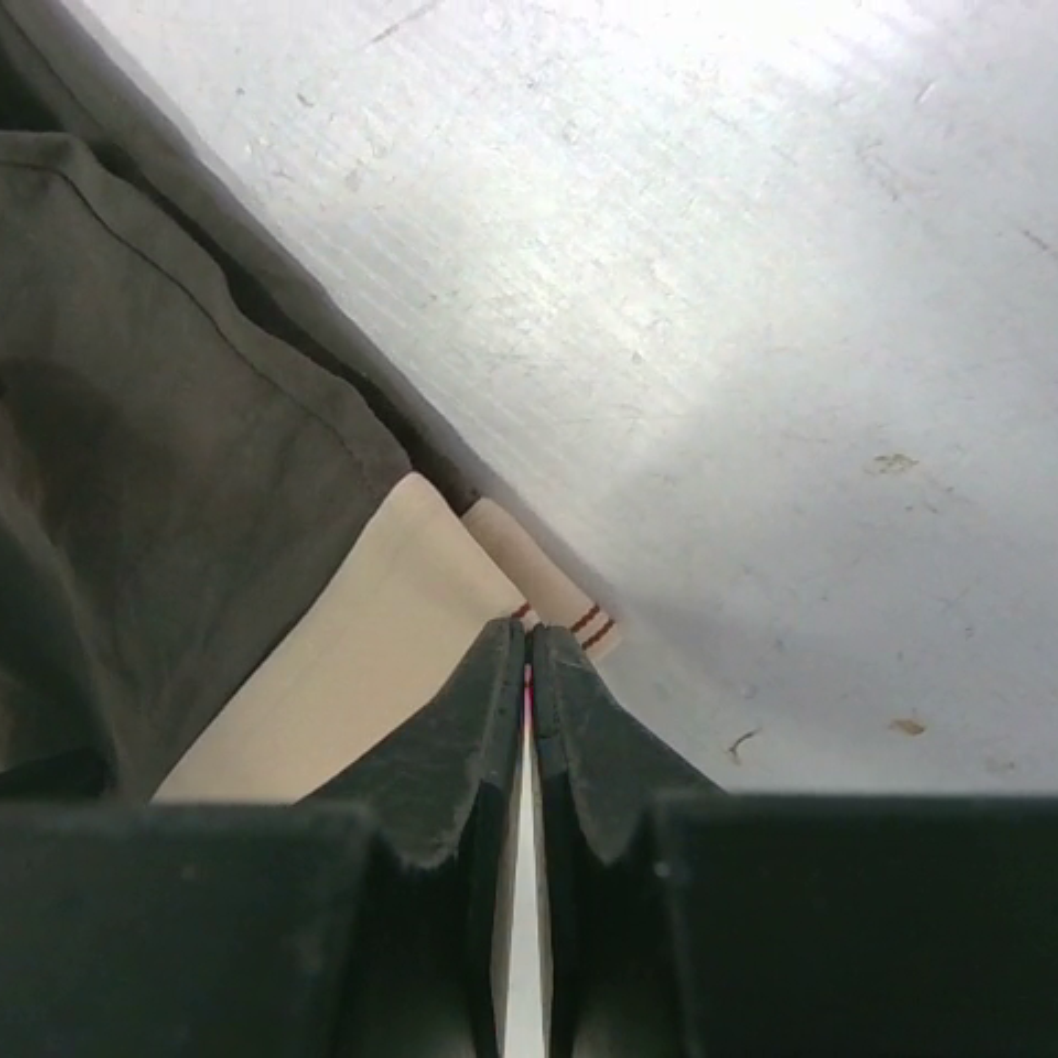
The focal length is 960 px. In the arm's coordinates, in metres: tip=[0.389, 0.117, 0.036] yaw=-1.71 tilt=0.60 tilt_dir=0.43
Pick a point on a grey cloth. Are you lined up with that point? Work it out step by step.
Grey cloth: pixel (54, 567)
Going straight down, the gripper lands at: (569, 587)
Error right in the picture ≈ -0.107 m
Error up in the picture ≈ -0.008 m, ignoring height (the point only appears above the landing spot because of the viewpoint)
Picture right, in the arm's axes = (cos(yaw), sin(yaw)) = (cos(-1.71), sin(-1.71)) = (-0.139, -0.990)
Picture up, in the arm's axes = (-sin(yaw), cos(yaw)) = (0.990, -0.139)
Move = error right * picture right + error up * picture up = -0.107 * (-0.139, -0.990) + (-0.008) * (0.990, -0.139) = (0.007, 0.107) m
Goal = tip + move = (0.389, 0.117) + (0.007, 0.107) = (0.396, 0.224) m
Distance to move = sqrt(0.007^2 + 0.107^2) = 0.107 m
Lined up (within 0.02 m)? 0.107 >= 0.02, so no
